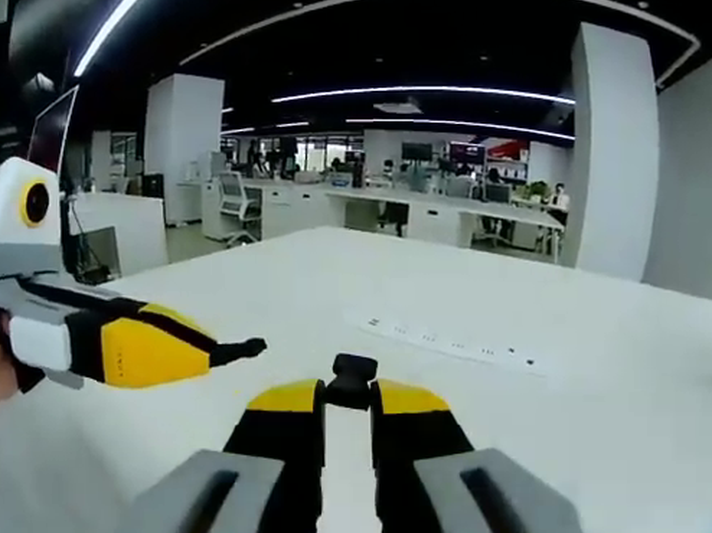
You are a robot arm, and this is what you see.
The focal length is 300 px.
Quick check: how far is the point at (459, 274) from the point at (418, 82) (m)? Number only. 4.45
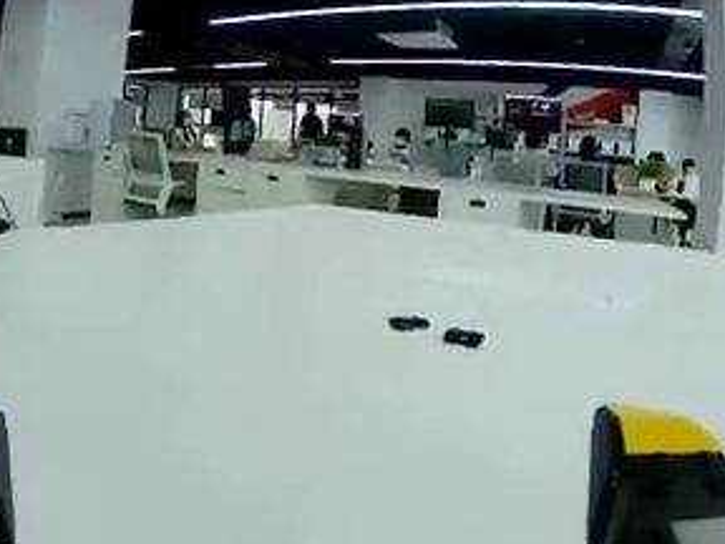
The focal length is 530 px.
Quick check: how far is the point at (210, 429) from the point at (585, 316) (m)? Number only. 0.39
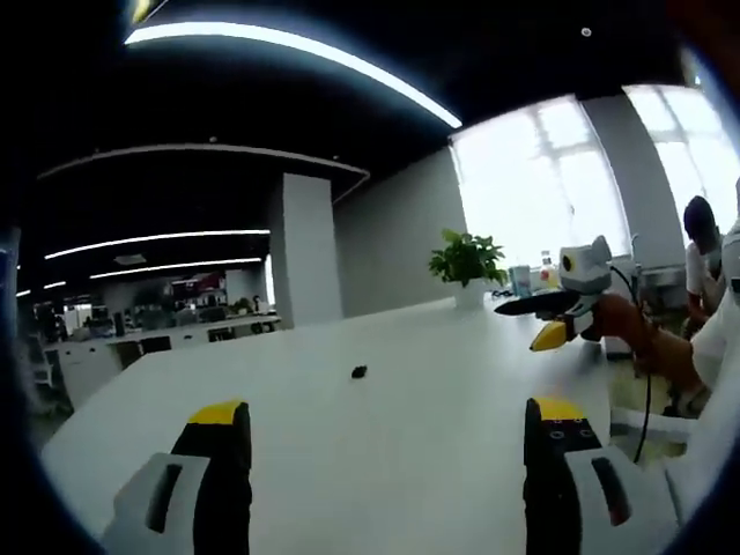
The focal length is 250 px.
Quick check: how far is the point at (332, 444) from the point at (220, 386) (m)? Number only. 0.25
